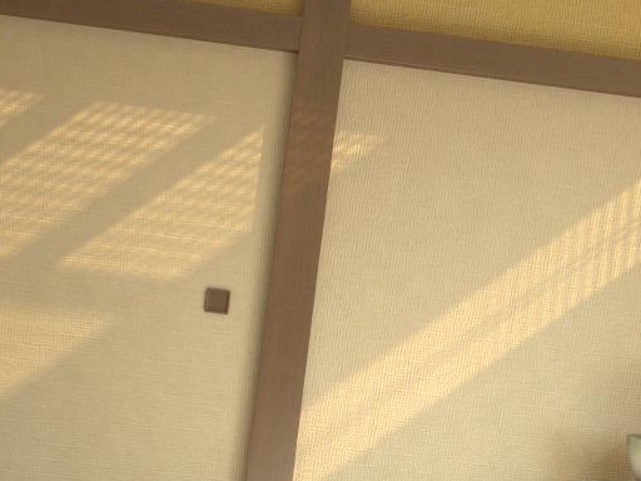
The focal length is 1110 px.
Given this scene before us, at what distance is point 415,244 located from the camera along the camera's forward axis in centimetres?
471

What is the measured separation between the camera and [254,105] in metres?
4.71

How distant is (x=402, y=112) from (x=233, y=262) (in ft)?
3.14

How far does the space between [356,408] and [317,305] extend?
1.53 ft

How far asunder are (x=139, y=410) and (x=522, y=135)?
6.53 ft

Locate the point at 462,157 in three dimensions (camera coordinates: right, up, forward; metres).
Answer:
(0.60, 0.35, 4.74)

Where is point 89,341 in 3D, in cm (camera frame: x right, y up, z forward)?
(-97, -42, 463)

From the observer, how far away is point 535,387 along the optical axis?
15.4ft

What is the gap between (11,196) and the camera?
15.2ft

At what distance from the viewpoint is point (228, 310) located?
15.3ft

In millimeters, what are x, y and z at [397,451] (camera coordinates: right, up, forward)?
(325, -891, 4654)

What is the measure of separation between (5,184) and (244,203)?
1001mm

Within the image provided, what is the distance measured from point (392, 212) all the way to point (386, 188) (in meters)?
0.10

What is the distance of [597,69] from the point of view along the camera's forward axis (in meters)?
4.72

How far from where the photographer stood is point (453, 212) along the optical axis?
15.5 ft

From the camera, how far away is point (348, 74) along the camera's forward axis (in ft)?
15.5

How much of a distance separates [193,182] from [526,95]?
146cm

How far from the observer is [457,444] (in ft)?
15.3
